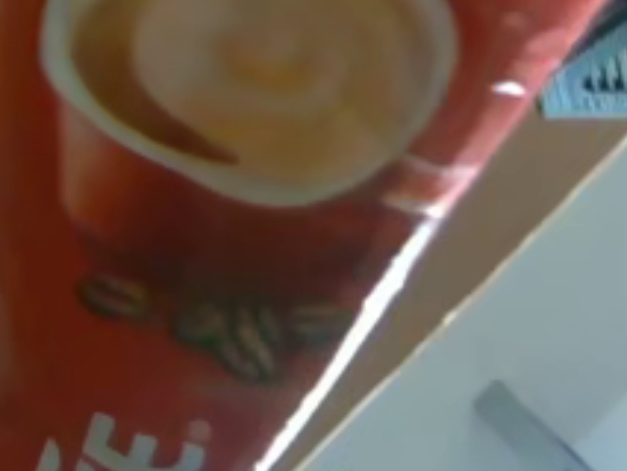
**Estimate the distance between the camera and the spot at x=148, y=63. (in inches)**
2.1

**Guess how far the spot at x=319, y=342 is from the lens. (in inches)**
2.6

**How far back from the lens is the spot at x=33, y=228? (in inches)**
2.4

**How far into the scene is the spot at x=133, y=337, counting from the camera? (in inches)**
2.5

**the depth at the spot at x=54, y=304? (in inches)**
2.5

